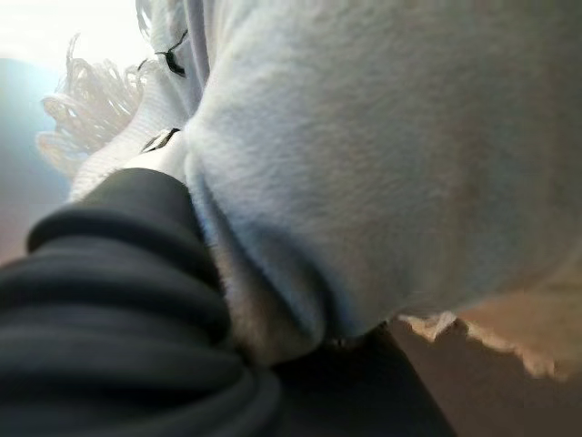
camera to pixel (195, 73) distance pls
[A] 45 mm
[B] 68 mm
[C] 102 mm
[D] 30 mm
C
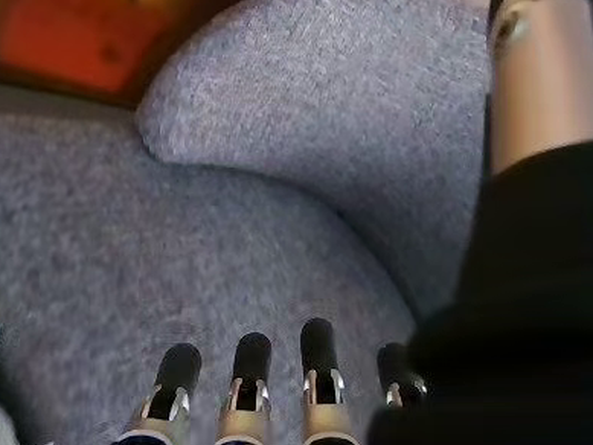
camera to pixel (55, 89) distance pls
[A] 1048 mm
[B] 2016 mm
A
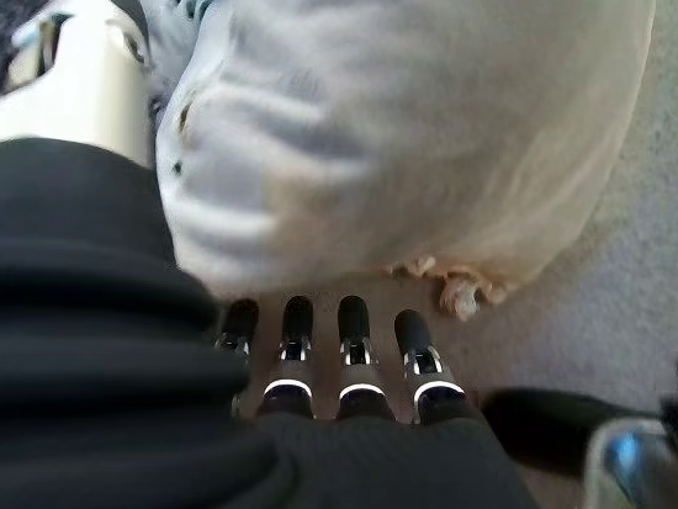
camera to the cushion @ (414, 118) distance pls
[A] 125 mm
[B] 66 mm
A
